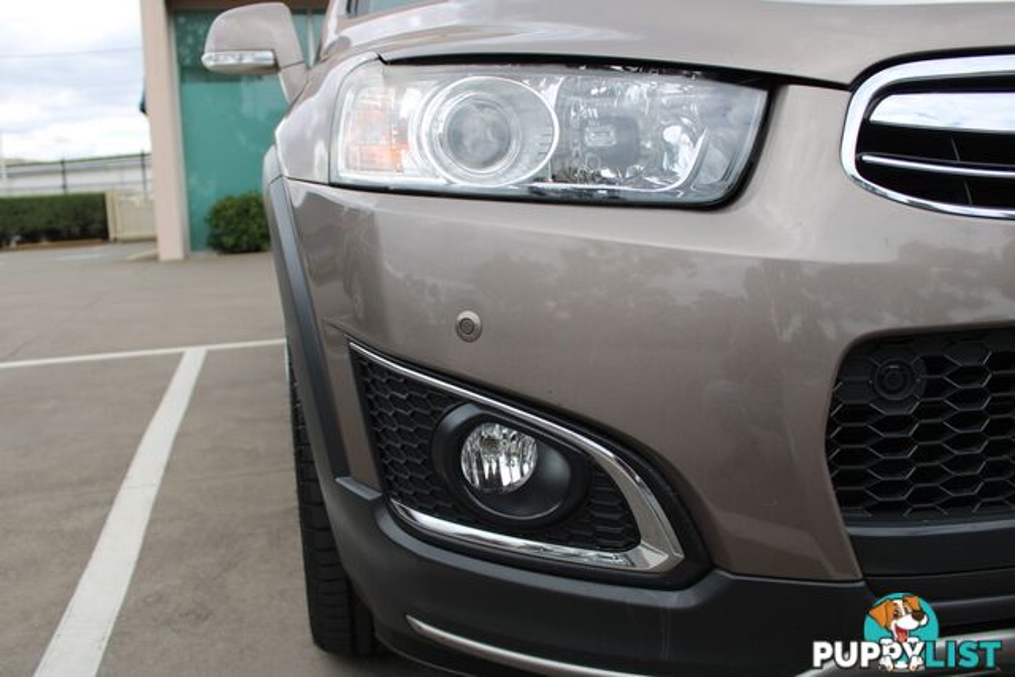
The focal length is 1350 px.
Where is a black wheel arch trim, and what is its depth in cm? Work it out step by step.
Position in the image: (302, 327)
Endpoints: (270, 149), (333, 476)
Apparent size = √((333 − 270)² + (476 − 149)²) = 333 px
Physical size ≈ 42.7 cm
Distance = focal length × physical size ÷ apparent size = 1350 × 42.7 ÷ 333 = 173.1 cm
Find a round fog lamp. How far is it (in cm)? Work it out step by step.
Position in the image: (498, 458)
Endpoints: (462, 460), (538, 455)
Apparent size = √((538 − 462)² + (460 − 455)²) = 76 px
Physical size ≈ 9.0 cm
Distance = focal length × physical size ÷ apparent size = 1350 × 9.0 ÷ 76 = 159.9 cm
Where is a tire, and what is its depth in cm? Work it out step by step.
Position in the image: (324, 558)
Endpoints: (289, 365), (346, 654)
Apparent size = √((346 − 289)² + (654 − 365)²) = 295 px
Physical size ≈ 44.7 cm
Distance = focal length × physical size ÷ apparent size = 1350 × 44.7 ÷ 295 = 204.6 cm
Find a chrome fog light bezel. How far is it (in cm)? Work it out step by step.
Position in the image: (609, 462)
Endpoints: (349, 348), (701, 569)
Apparent size = √((701 − 349)² + (569 − 348)²) = 416 px
Physical size ≈ 47.9 cm
Distance = focal length × physical size ÷ apparent size = 1350 × 47.9 ÷ 416 = 155.4 cm
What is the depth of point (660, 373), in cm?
148.4
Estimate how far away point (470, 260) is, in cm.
153.6
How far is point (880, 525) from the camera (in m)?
1.543
